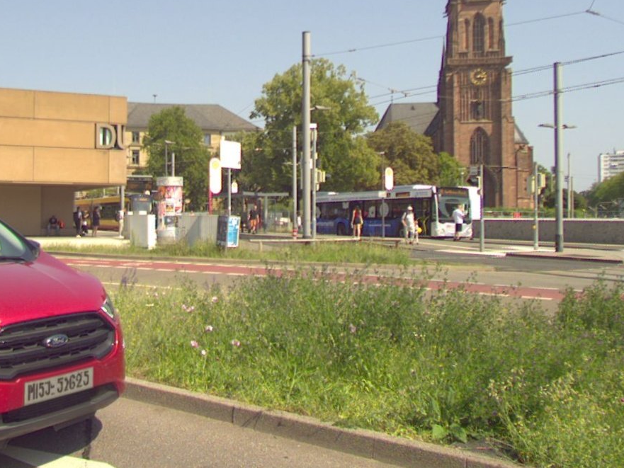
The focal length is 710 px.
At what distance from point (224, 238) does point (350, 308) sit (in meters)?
13.5

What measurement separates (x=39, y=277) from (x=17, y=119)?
109ft

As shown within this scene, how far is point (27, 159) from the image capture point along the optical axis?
112ft

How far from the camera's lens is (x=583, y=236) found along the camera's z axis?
43904 millimetres

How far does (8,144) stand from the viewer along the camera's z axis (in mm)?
33548

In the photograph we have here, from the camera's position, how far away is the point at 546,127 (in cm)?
2907

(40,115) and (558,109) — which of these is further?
(40,115)

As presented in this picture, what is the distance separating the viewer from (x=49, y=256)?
4491 mm

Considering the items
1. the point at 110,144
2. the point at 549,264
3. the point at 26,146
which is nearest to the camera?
the point at 549,264

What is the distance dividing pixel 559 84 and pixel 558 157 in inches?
108

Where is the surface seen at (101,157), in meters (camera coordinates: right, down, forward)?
(-11.13, -3.91, 36.21)

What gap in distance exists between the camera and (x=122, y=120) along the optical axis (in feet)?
121

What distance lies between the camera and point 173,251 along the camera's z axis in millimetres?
20667

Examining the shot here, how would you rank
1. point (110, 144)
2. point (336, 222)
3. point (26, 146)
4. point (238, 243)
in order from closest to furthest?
point (238, 243), point (26, 146), point (110, 144), point (336, 222)

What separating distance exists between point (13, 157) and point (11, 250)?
31914 mm

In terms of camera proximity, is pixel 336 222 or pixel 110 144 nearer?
pixel 110 144

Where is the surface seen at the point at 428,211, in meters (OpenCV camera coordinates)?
(6.43, -1.29, 42.33)

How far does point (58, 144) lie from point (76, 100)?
2.49 meters

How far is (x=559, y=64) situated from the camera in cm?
2918

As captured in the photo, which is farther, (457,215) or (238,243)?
(457,215)

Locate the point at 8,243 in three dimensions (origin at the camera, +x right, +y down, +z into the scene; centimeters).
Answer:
(-217, 8, 480)

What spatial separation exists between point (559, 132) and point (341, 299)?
24.0m

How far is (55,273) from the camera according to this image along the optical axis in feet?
14.0
